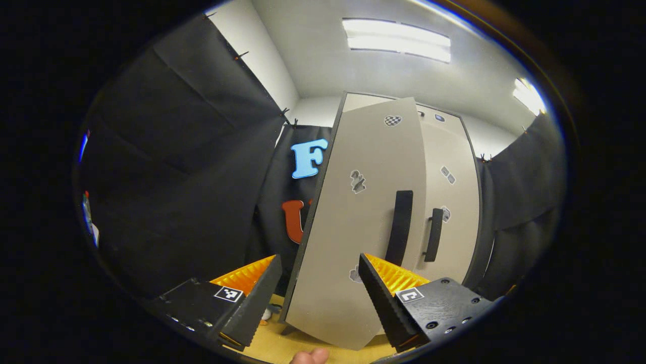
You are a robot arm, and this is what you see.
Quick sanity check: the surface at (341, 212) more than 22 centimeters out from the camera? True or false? true
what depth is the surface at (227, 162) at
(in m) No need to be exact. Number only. 0.73
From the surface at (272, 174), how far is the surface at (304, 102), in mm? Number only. 1810
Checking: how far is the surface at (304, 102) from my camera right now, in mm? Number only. 2199
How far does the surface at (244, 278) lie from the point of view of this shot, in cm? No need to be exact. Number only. 9
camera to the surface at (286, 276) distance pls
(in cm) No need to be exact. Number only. 79
